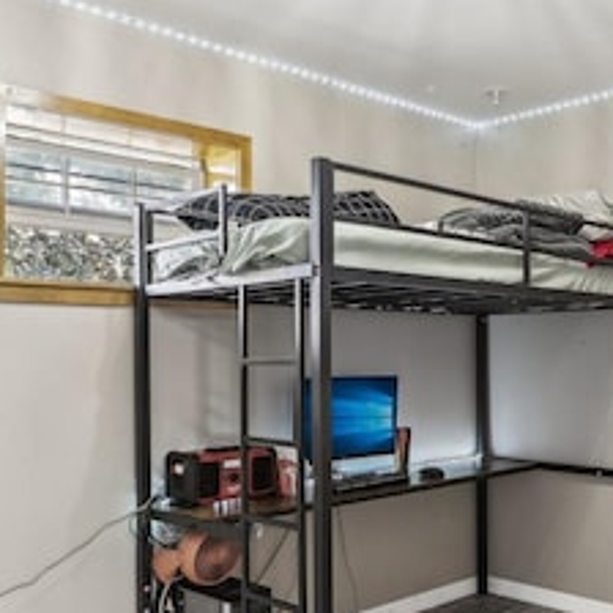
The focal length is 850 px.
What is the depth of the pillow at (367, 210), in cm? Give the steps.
Endpoints: (333, 208), (400, 217)
Physical span: about 21.0 cm
Span in pixels = sqrt((400 - 333)^2 + (217 - 208)^2) = 68 px
Distance from the camera = focal length * physical span / span in pixels = 850 * 21.0 / 68 = 262.5 cm
